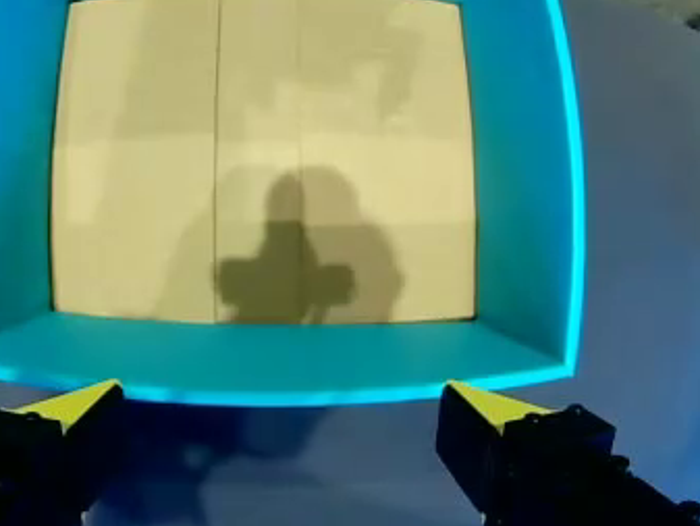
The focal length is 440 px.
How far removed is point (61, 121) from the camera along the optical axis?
0.295m

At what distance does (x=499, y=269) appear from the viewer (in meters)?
0.321

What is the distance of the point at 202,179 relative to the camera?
1.052 ft

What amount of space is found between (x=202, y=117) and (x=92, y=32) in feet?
0.439

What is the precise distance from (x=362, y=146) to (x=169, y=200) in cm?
15.8

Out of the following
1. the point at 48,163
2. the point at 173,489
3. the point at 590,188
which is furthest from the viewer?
the point at 590,188

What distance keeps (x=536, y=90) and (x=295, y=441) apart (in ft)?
1.070

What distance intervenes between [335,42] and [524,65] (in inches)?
6.10

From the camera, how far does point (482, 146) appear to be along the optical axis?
337 millimetres

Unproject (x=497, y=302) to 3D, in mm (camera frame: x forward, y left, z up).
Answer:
(324, -114, -31)

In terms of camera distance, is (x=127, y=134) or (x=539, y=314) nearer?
(x=539, y=314)

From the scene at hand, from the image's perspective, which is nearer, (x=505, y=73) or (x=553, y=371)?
(x=553, y=371)

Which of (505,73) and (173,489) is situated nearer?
(505,73)

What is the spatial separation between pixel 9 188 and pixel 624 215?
54.6 centimetres

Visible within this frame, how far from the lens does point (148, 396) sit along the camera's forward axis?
0.198 metres

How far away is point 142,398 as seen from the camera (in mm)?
198

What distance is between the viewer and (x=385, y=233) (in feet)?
1.138

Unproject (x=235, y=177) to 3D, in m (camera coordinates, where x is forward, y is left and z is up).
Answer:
(0.325, 0.087, 0.065)

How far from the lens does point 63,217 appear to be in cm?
30.4

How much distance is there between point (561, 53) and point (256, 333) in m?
0.278

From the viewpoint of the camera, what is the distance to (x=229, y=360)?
0.250 metres

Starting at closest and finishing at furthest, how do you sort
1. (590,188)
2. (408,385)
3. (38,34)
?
(408,385) < (38,34) < (590,188)

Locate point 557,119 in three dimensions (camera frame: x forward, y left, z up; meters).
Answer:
(0.230, -0.126, 0.080)
